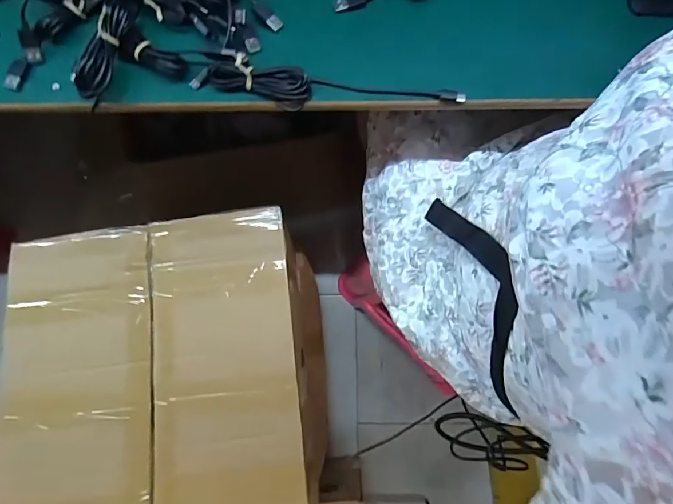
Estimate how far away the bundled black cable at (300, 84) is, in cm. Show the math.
Opposite edges: (198, 55), (465, 102)
Real span: about 24.3 cm
Span in pixels = sqrt((465 - 198)^2 + (102 - 55)^2) = 271 px
Focal length: about 420 px
Distance from the camera = focal length * real span / span in pixels = 420 * 24.3 / 271 = 37.7 cm
